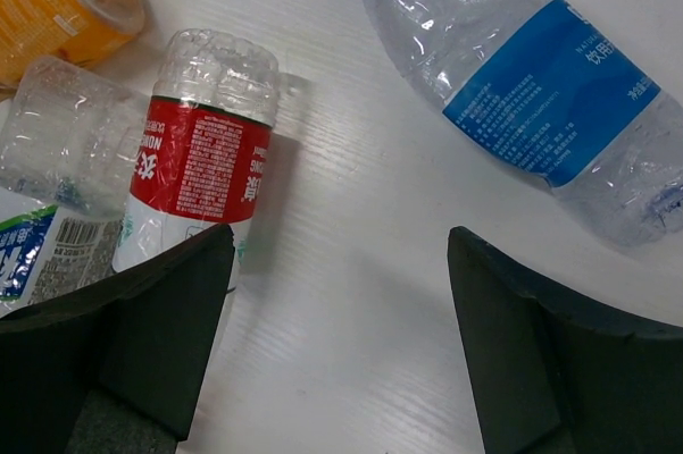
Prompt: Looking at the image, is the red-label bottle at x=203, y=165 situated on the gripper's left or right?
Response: Hmm, left.

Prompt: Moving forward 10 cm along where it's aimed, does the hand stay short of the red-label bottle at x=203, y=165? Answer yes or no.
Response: no

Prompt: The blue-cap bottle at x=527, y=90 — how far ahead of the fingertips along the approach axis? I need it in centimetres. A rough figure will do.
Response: I'd say 7 cm.

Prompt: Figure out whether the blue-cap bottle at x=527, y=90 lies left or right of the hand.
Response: Pretty sure it's right.

